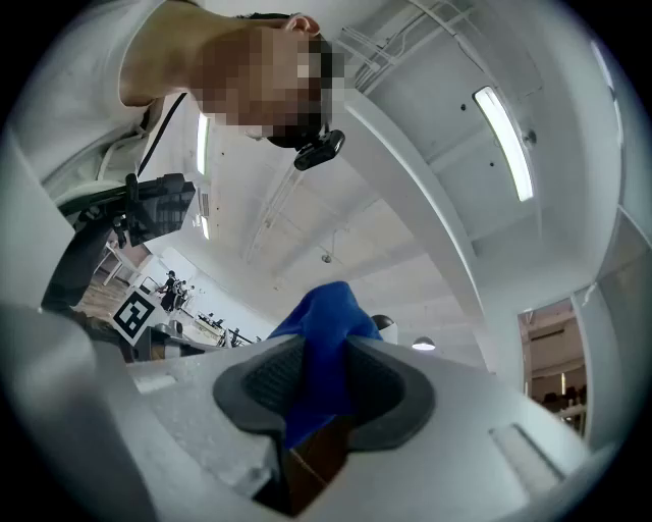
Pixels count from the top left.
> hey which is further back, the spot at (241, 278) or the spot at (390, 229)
The spot at (241, 278) is farther.
